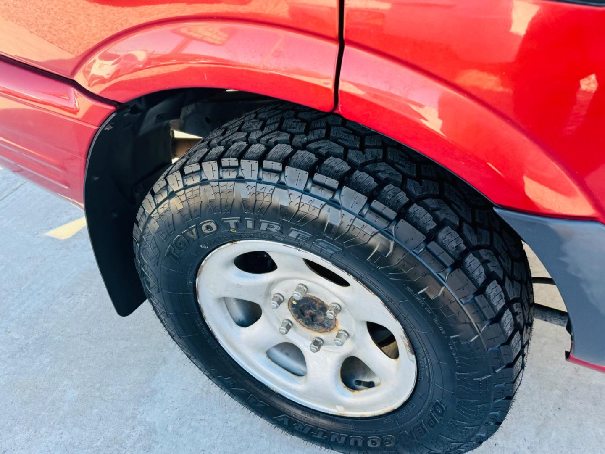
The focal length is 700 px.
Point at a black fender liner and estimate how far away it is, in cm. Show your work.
Position in the image: (140, 168)
Edges: (97, 262), (185, 90)
Span in the image = sqrt((185 - 97)**2 + (262 - 90)**2) = 193 px
Actual span ~ 35.9 cm
Distance from the camera = focal length * actual span / span in the image = 700 * 35.9 / 193 = 130.2 cm
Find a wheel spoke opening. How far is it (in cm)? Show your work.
Position in the image: (326, 273)
Edges: (303, 259), (348, 286)
Span in the image = sqrt((348 - 303)**2 + (286 - 259)**2) = 52 px
Actual span ~ 8.8 cm
Distance from the camera = focal length * actual span / span in the image = 700 * 8.8 / 52 = 118.5 cm
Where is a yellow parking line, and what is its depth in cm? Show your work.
Position in the image: (67, 229)
Edges: (47, 236), (85, 222)
Span in the image = sqrt((85 - 47)**2 + (236 - 222)**2) = 40 px
Actual span ~ 10.9 cm
Distance from the camera = focal length * actual span / span in the image = 700 * 10.9 / 40 = 190.8 cm
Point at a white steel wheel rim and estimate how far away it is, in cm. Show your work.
Position in the image: (328, 356)
Edges: (201, 263), (408, 396)
Span in the image = sqrt((408 - 201)**2 + (396 - 263)**2) = 246 px
Actual span ~ 42.6 cm
Distance from the camera = focal length * actual span / span in the image = 700 * 42.6 / 246 = 121.2 cm
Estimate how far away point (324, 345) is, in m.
1.23
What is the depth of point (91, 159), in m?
1.18
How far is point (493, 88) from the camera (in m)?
0.88
